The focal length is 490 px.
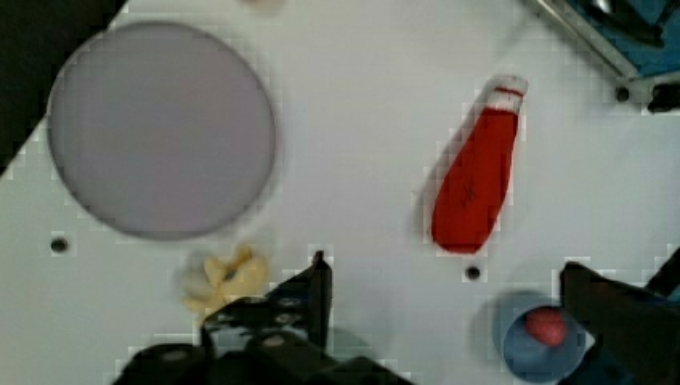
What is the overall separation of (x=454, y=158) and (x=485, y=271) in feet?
0.408

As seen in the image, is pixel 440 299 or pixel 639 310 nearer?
pixel 639 310

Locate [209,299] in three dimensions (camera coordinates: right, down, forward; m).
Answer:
(-0.149, 0.121, 0.535)

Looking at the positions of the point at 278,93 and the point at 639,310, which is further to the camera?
the point at 278,93

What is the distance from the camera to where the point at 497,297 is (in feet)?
1.691

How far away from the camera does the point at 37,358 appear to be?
1.788 ft

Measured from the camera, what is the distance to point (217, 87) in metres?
0.526

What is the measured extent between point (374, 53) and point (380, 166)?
0.406 ft

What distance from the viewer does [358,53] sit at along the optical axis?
0.544 m

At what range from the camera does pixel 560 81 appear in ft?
1.757

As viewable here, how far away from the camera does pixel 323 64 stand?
0.547 metres

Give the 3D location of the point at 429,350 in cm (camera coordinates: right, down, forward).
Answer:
(8.4, 16.9, 51.3)

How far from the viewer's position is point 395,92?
1.776 ft

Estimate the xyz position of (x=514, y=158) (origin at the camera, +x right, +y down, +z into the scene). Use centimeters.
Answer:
(17.8, -3.1, 53.2)

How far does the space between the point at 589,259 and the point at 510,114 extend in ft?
0.559

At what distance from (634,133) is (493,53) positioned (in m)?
0.171

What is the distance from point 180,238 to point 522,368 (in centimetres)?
39.1

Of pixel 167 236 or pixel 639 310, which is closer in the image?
pixel 639 310

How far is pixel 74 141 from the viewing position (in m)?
0.520

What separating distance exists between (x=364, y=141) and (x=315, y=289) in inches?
16.46

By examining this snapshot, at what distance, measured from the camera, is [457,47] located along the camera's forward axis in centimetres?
53.9
